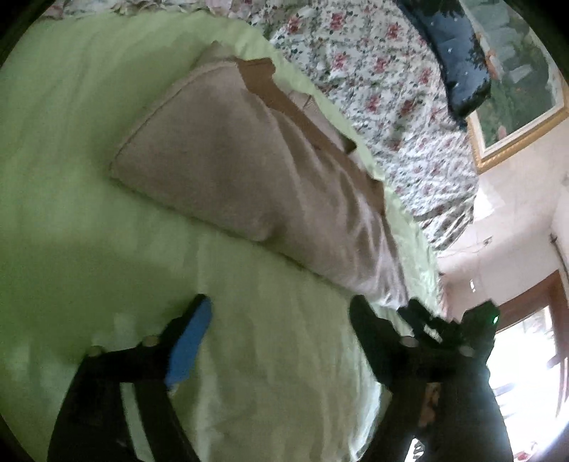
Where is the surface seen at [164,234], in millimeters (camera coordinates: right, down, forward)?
(-63, -2, 106)

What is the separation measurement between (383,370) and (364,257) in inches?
8.11

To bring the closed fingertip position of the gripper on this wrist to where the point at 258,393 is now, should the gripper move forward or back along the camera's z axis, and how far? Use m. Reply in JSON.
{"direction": "back", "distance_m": 0.024}

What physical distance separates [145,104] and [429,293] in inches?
34.74

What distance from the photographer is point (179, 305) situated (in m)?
0.099

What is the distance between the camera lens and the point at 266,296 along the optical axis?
0.143m

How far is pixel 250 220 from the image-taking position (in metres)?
0.151

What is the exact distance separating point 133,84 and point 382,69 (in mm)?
529

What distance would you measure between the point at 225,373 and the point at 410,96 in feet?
2.188

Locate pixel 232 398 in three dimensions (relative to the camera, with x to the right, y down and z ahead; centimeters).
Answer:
(-2.6, 8.8, 9.4)

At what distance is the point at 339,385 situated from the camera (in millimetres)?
159

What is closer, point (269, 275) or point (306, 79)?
point (269, 275)

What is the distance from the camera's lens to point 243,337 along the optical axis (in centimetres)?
11.7

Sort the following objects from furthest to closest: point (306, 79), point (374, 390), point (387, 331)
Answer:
point (306, 79) → point (374, 390) → point (387, 331)

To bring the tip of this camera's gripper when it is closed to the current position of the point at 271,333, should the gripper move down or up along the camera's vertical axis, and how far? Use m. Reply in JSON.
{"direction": "down", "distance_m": 0.028}

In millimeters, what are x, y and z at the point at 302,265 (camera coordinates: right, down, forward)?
(19, 24, 189)

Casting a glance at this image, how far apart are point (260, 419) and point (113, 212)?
14.4cm

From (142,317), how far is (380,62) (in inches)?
24.08

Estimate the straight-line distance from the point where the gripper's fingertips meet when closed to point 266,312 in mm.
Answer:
19

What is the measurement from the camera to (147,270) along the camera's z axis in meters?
0.093

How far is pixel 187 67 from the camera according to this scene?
0.172 m

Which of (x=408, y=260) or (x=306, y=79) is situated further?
(x=408, y=260)

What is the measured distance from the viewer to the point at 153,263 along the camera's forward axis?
0.097 m

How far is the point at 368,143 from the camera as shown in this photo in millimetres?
566

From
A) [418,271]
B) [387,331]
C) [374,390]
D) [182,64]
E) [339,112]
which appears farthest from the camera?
[418,271]

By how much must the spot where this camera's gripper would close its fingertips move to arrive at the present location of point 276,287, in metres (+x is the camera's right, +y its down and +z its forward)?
(-0.003, 0.001, 0.024)

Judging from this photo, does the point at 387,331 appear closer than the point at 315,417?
Yes
